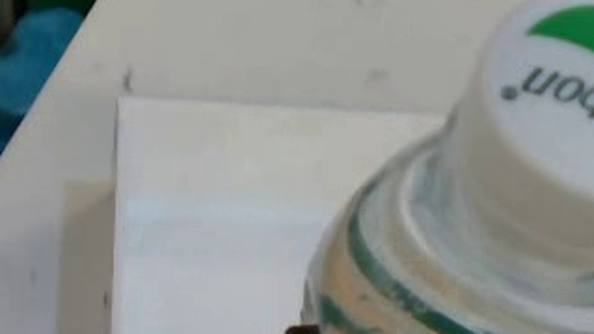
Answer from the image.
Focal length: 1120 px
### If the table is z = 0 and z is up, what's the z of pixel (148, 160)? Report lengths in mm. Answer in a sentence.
It's 38 millimetres up.

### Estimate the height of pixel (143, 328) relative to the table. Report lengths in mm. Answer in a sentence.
Its height is 0 millimetres.

